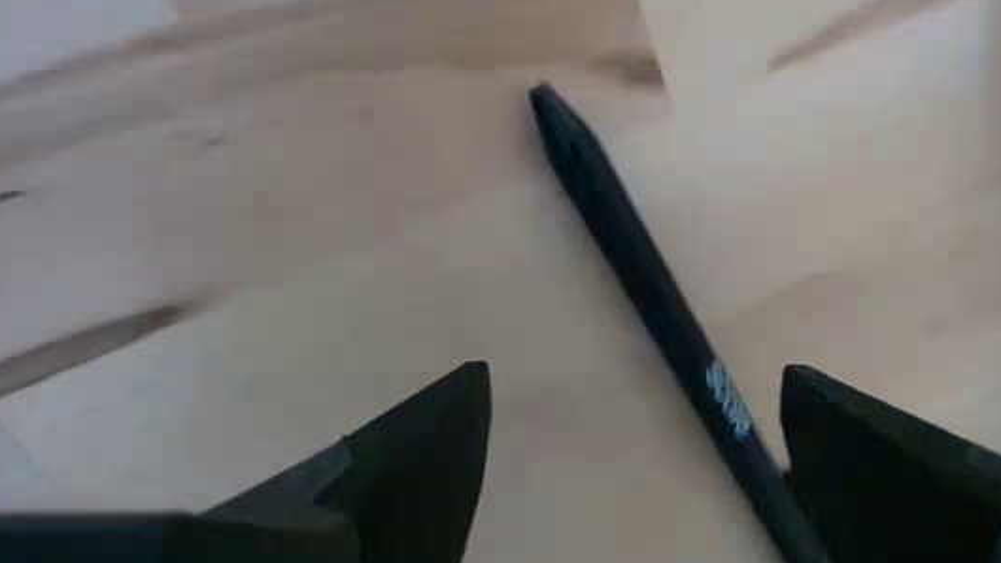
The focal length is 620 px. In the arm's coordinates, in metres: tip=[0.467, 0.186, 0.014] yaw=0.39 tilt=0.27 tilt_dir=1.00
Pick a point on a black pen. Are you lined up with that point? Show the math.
Black pen: at (680, 346)
Going straight down, the gripper lands at: (615, 362)
Gap right in the image ~ 0.013 m
Gap up in the image ~ 0.003 m
Image right, in the arm's axes = (cos(yaw), sin(yaw)) = (cos(0.39), sin(0.39)) = (0.925, 0.380)
Image up, in the arm's axes = (-sin(yaw), cos(yaw)) = (-0.380, 0.925)
Move = gap right * image right + gap up * image up = 0.013 * (0.925, 0.380) + 0.003 * (-0.380, 0.925) = (0.011, 0.008) m
Target = tip + move = (0.467, 0.186) + (0.011, 0.008) = (0.478, 0.194) m
Length of the move = sqrt(0.011**2 + 0.008**2) = 0.014 m
Lined up (within 0.02 m)? 0.014 < 0.02, so yes
